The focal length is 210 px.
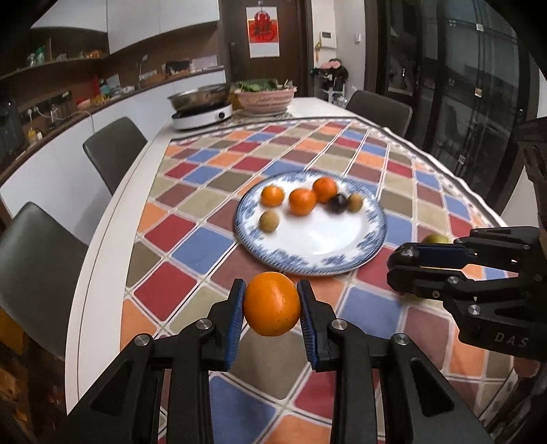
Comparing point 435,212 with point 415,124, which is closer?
point 435,212

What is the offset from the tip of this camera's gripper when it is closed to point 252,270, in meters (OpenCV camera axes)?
(-0.022, 0.010, 0.115)

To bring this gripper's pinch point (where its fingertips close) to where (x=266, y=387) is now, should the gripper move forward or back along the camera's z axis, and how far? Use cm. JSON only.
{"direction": "forward", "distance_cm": 2.1}

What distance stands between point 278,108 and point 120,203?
2.094 ft

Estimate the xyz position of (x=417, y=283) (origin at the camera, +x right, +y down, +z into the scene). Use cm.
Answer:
(9.0, 3.1, 10.4)

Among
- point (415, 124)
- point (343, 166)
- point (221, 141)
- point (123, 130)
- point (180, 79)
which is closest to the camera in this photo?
point (343, 166)

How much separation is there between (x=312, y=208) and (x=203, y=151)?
0.37 m

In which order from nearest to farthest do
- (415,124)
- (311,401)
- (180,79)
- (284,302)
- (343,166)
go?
1. (284,302)
2. (311,401)
3. (343,166)
4. (415,124)
5. (180,79)

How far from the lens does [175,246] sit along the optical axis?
0.915 ft

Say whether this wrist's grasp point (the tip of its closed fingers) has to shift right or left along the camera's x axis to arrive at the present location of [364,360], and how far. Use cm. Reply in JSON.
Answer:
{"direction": "right", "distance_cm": 3.2}

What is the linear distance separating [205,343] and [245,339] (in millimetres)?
132

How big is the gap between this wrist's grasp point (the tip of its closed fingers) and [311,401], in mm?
121

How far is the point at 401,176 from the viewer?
387 mm

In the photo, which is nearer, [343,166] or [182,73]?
[343,166]

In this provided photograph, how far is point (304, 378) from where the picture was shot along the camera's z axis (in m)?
0.16

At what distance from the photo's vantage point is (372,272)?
23.1 centimetres

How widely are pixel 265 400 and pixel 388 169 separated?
47.6 cm

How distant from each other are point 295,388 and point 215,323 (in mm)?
131

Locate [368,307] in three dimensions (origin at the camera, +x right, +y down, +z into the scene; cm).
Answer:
(10.5, 8.2, 20.0)

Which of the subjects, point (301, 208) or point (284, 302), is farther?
point (301, 208)

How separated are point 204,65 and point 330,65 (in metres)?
1.26

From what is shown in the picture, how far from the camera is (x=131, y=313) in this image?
20.4cm

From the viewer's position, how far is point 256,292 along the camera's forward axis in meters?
0.10

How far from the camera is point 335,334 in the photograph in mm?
72

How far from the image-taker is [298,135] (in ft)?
1.82

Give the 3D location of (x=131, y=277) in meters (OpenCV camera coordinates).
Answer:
(-0.195, 0.063, 0.241)

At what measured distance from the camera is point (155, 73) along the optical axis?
135.4 cm
